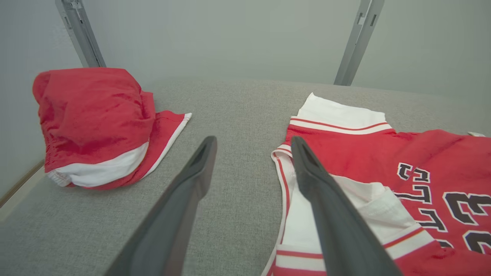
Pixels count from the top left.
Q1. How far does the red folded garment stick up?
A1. Roughly 97mm

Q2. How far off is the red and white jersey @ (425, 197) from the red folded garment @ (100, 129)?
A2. Roughly 389mm

